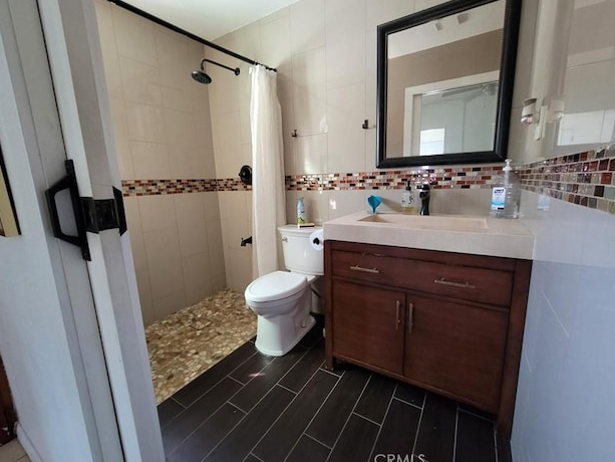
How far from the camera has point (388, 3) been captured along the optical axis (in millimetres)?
1468

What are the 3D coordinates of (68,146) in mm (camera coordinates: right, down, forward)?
(-410, -146, 442)

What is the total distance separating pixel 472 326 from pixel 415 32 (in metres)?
1.52

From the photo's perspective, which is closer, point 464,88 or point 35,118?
point 35,118

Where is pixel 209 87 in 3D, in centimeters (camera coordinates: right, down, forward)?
(-86, -125, 226)

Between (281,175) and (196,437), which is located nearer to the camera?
(196,437)

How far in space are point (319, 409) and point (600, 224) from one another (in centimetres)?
124

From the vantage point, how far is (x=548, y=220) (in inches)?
30.6

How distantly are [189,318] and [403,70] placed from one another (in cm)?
229

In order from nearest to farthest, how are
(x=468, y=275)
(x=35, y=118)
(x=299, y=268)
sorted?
1. (x=35, y=118)
2. (x=468, y=275)
3. (x=299, y=268)

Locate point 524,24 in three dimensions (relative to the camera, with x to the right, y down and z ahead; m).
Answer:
(1.00, -0.96, 1.22)

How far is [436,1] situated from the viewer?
1.36 meters

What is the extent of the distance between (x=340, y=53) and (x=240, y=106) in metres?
0.92

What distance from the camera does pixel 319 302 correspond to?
2.05 meters

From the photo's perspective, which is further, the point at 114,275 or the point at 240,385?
the point at 240,385

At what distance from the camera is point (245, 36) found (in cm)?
201

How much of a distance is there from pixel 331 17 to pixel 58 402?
218cm

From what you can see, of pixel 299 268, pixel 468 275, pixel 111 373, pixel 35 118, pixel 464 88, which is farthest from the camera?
pixel 299 268

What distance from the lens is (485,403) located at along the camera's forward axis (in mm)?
1109

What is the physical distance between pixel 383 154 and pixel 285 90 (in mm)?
897

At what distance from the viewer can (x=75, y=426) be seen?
599 mm

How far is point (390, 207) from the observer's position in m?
1.67

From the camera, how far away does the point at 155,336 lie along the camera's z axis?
6.08ft
